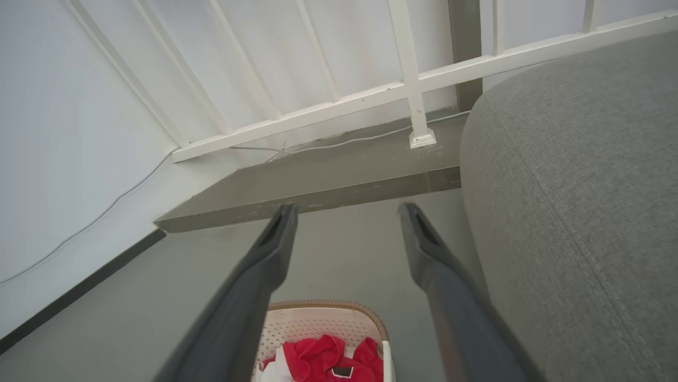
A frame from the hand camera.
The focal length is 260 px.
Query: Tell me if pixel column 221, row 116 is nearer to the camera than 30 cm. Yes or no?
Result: No
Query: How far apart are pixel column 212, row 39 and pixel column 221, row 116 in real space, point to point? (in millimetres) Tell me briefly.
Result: The real-world distance between pixel column 212, row 39 and pixel column 221, row 116 is approximately 283 mm.
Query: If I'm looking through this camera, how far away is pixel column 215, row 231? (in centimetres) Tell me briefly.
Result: Pixel column 215, row 231 sits 87.9 cm from the camera.
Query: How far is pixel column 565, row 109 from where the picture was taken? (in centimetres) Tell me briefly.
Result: From the lens, pixel column 565, row 109 is about 24.5 cm away.
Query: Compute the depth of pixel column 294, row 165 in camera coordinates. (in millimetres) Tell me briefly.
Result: In this image, the depth of pixel column 294, row 165 is roughly 903 mm.
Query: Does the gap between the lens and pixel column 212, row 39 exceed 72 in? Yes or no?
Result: No
